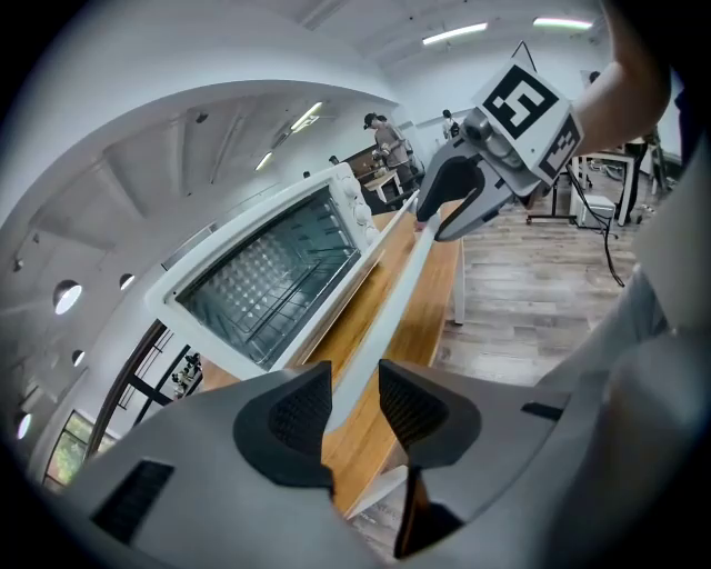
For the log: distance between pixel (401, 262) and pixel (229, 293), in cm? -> roughly 45.1 cm
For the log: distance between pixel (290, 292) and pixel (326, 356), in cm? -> roughly 24.5 cm
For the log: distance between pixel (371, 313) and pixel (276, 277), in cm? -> roughly 30.5 cm
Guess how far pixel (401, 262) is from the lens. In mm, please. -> roughly 420 mm
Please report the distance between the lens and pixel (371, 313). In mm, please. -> roughly 335 mm
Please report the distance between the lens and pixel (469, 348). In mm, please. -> roughly 805 mm
